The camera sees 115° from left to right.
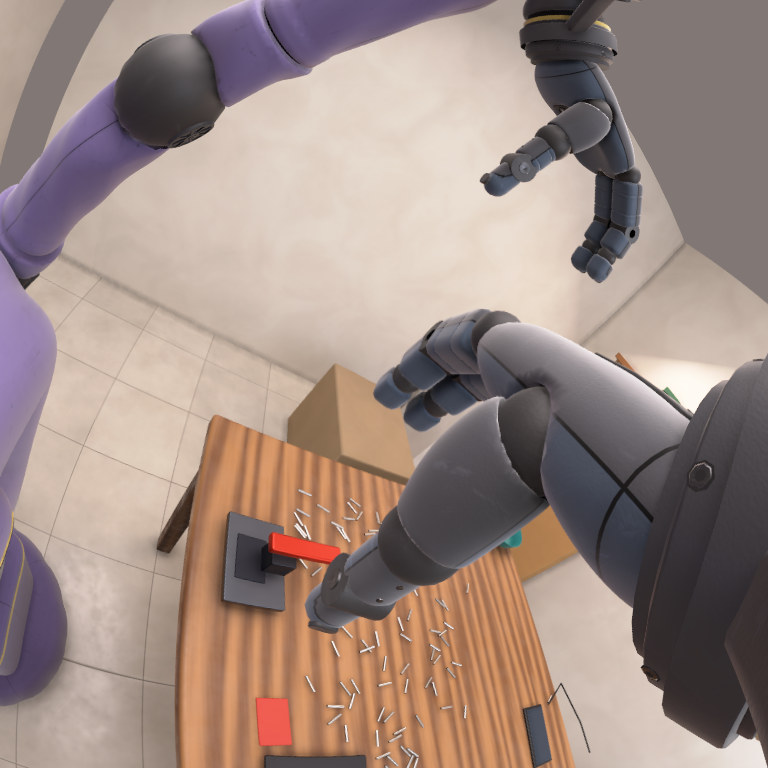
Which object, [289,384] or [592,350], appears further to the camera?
[592,350]

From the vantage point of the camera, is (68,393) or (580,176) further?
(580,176)

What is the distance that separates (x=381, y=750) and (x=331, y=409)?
4.462ft

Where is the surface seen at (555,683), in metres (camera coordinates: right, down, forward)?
(1.031, 1.801, 1.634)

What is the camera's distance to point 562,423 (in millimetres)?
61

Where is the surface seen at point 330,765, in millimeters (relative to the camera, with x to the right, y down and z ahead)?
(-91, 647, 411)

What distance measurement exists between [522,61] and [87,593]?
282.2 centimetres

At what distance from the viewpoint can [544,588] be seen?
80.43 inches

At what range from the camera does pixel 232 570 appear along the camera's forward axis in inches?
22.74

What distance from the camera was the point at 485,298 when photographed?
2.242 metres

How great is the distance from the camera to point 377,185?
1708 mm

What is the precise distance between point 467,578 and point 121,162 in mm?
1195

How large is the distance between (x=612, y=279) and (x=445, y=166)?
56.77 inches

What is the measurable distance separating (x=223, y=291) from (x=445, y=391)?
2081 millimetres

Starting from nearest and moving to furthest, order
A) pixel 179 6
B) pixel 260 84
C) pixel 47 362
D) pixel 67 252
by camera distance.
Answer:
pixel 260 84 → pixel 47 362 → pixel 179 6 → pixel 67 252

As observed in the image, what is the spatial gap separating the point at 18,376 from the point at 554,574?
2.588 meters

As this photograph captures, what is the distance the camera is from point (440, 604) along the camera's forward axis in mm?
878

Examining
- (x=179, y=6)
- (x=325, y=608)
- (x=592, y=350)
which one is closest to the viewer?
(x=325, y=608)

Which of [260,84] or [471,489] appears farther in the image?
[260,84]

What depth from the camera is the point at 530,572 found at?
207.5 centimetres

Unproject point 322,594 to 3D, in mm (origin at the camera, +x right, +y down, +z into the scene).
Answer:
(-18, 63, 101)

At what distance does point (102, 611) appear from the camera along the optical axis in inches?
32.92

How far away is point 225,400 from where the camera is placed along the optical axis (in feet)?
6.122
